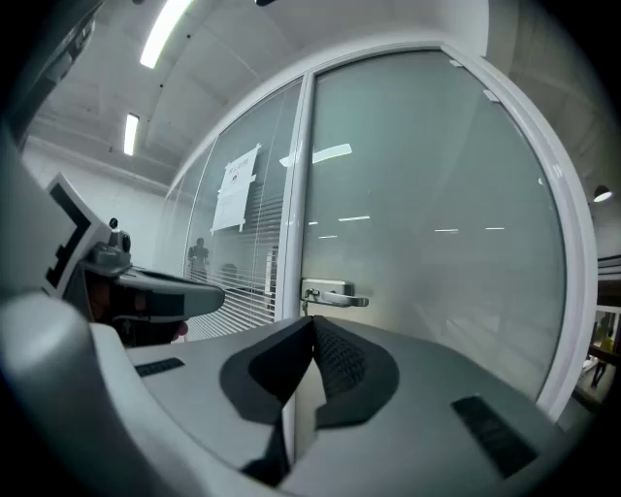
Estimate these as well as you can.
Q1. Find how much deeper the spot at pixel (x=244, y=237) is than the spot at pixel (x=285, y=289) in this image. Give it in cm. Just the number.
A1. 15.2

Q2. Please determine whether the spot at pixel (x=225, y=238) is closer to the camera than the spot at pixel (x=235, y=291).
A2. No.

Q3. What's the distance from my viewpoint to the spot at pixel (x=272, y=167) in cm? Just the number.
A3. 53.3

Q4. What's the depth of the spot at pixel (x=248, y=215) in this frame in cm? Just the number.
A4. 55.6

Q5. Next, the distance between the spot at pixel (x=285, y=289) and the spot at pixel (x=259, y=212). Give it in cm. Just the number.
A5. 30.0

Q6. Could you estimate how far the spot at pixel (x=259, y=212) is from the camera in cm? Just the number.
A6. 52.2

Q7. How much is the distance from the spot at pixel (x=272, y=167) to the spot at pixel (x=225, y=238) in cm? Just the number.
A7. 38.5

